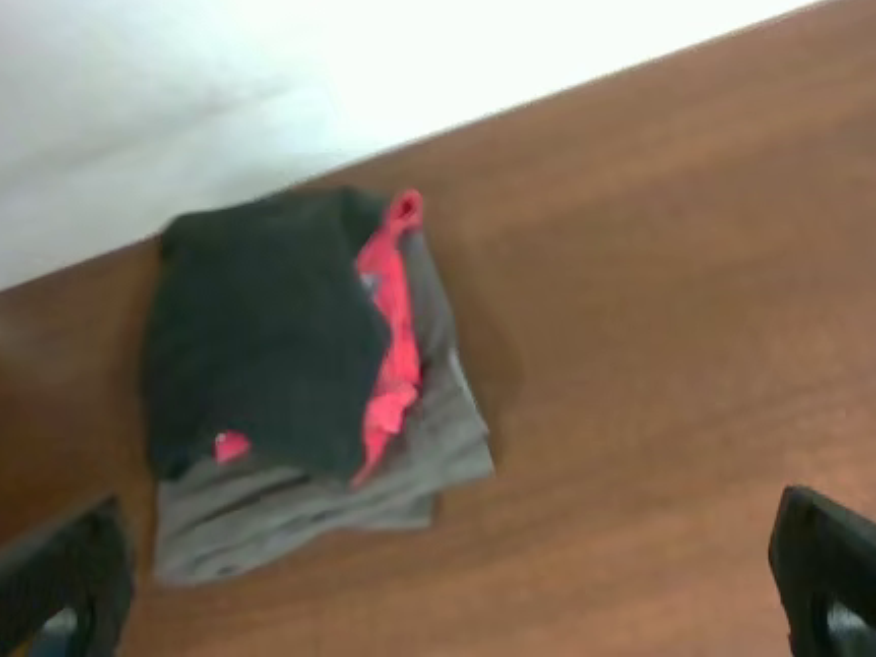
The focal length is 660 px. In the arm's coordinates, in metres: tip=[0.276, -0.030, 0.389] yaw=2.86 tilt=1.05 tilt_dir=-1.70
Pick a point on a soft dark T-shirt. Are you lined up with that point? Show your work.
Soft dark T-shirt: pixel (263, 332)
Where the gripper would land if lowered straight down: below the picture
Offset right in the picture ≈ -0.212 m
Offset up in the picture ≈ 0.208 m
Picture right, in the arm's axes = (cos(yaw), sin(yaw)) = (cos(2.86), sin(2.86)) = (-0.961, 0.278)
Picture up, in the arm's axes = (-sin(yaw), cos(yaw)) = (-0.278, -0.961)
Move = offset right × picture right + offset up × picture up = -0.212 × (-0.961, 0.278) + 0.208 × (-0.278, -0.961) = (0.146, -0.259) m
Goal = tip + move = (0.276, -0.030) + (0.146, -0.259) = (0.422, -0.289) m
Length of the move = √(0.146² + (-0.259)²) = 0.297 m
Lined up (within 0.02 m)? 0.297 ≥ 0.02, so no
